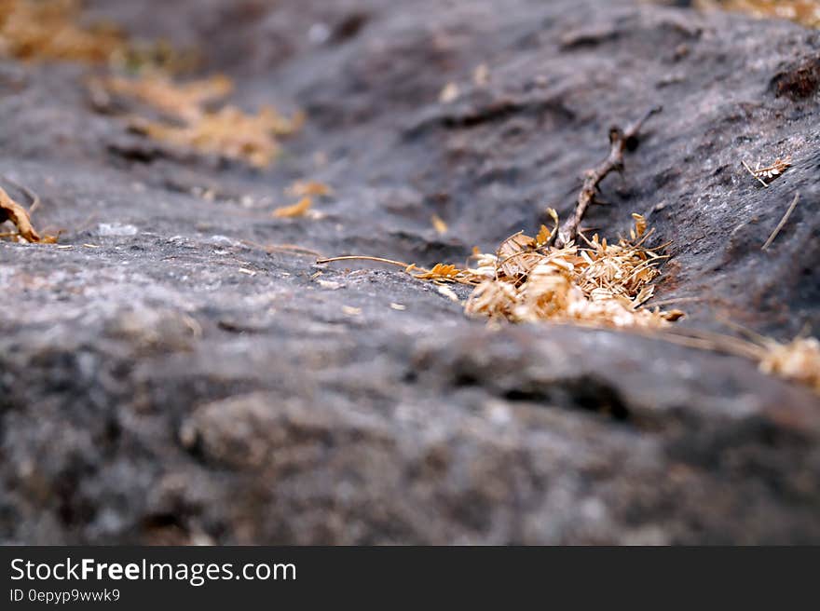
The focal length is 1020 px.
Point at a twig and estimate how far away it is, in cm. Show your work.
Pixel: (599, 175)
Opposite edges: (556, 244), (659, 106)
Span in the image = sqrt((659 - 556)^2 + (244 - 106)^2) = 172 px
Real span: about 6.5 cm
Distance = focal length * real span / span in the image = 1020 * 6.5 / 172 = 38.5 cm
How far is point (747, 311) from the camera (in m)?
0.29
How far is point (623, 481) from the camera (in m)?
0.25
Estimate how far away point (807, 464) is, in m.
0.24
